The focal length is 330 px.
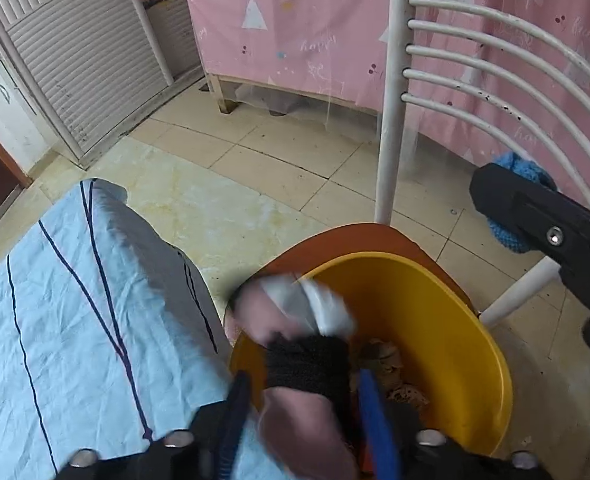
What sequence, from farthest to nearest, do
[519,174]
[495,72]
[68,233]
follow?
[495,72] > [68,233] > [519,174]

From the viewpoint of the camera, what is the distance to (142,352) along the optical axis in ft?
0.501

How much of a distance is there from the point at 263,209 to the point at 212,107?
2.889 feet

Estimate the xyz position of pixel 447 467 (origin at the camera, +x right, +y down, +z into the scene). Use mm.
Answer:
(35, 50, 54)

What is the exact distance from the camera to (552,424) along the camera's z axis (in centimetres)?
64.2

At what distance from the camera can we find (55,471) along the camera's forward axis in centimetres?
11.5

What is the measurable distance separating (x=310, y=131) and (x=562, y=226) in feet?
4.773

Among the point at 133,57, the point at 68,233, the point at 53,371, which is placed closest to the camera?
the point at 53,371

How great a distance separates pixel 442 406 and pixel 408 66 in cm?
43.6

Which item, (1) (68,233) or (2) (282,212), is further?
(2) (282,212)

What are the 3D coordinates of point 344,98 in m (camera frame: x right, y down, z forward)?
(0.175, -0.533, 1.117)

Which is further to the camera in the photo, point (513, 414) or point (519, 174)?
point (513, 414)

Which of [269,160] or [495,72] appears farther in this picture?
[269,160]

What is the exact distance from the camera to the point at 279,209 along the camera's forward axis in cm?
119.3

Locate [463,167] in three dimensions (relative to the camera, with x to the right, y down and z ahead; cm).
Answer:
(63.1, -30.0, 110.1)

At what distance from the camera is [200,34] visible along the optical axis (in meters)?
1.238

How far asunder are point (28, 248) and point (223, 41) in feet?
4.360

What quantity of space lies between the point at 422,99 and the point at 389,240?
0.267 metres

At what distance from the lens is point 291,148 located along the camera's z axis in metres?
1.385

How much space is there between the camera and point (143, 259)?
7.94 inches

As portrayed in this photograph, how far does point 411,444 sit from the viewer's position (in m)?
0.065

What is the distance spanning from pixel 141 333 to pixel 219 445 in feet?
0.364

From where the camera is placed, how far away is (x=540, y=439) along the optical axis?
62.8cm
